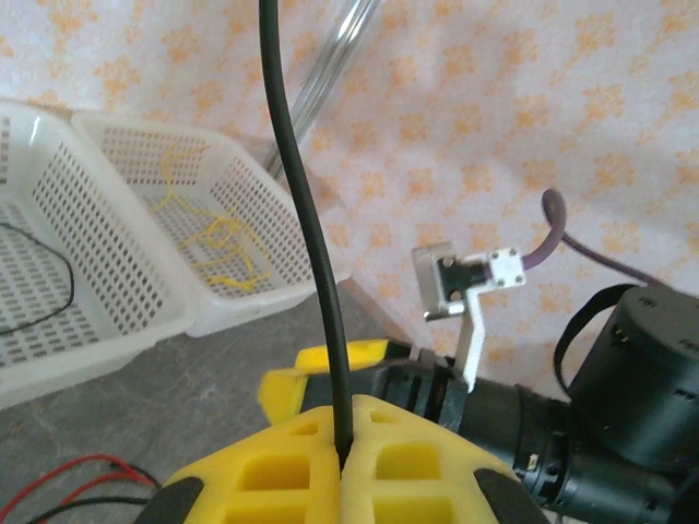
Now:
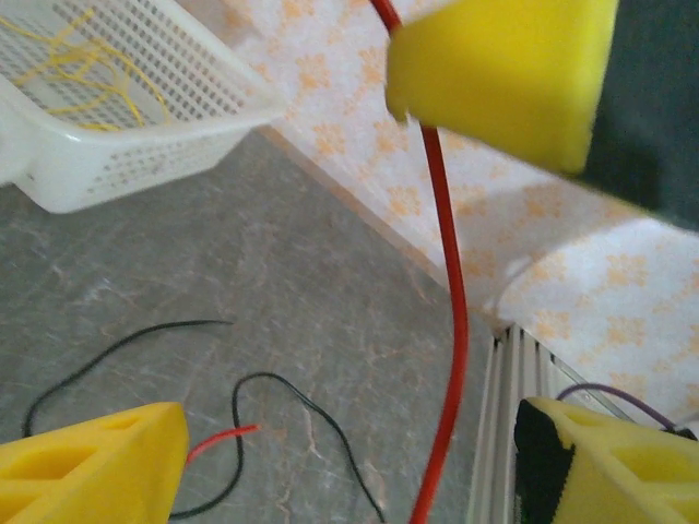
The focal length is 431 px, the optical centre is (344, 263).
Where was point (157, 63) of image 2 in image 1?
[268, 231]
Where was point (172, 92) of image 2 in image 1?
[275, 250]
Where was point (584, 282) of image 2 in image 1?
hidden
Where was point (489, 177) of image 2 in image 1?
[516, 330]
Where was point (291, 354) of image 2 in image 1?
hidden
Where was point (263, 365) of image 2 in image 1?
hidden
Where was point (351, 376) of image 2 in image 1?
hidden
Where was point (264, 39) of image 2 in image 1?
[347, 208]
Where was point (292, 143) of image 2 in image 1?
[359, 284]
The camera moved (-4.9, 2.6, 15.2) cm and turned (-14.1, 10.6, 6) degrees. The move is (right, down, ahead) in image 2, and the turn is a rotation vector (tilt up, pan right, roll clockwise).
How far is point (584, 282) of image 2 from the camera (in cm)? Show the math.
In image 1: hidden, so can't triangulate
Estimated depth ≈ 58.7 cm
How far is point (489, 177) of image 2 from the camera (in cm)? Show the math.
In image 1: (516, 330)
Lens distortion: small
With the camera's turn undone = (516, 330) rotated by (14.1, -10.6, -6) degrees = (429, 209)
Parallax in x = 429 − 489 = -60 px
Pixels from centre = 429 − 344 = 85 px
Depth = (focal length × move right − pixels from centre × move ahead) ÷ parallax = (431 × (-4.9) − 85 × 15.2) ÷ (-60) = (-2111.9 − 1292) ÷ (-60) = -3403.9 ÷ (-60) = 56.7 cm
